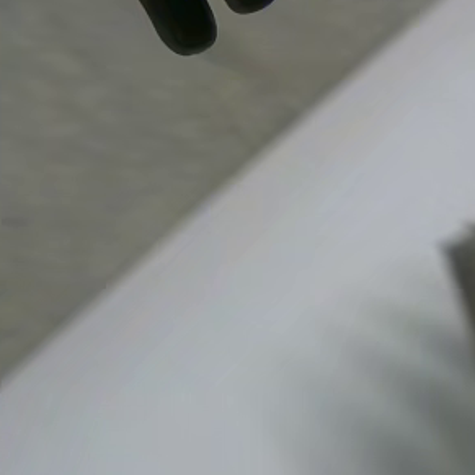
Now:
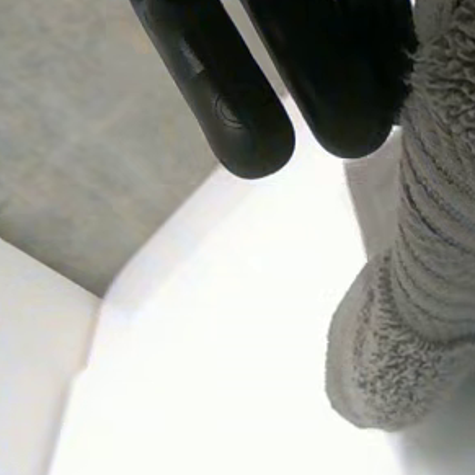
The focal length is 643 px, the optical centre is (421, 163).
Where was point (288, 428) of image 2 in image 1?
out of view
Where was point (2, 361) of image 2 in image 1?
out of view
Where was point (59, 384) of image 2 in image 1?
out of view
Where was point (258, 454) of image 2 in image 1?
out of view
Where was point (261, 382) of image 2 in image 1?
out of view
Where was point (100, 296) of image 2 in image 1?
out of view
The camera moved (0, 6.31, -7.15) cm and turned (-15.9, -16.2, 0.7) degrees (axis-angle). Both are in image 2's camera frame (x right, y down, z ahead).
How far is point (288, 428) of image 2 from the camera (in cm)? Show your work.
Match in image 1: out of view, so can't triangulate
Estimated depth ~ 29.7 cm
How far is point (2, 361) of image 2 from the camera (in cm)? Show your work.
Match in image 1: out of view, so can't triangulate
Estimated depth ~ 51.9 cm
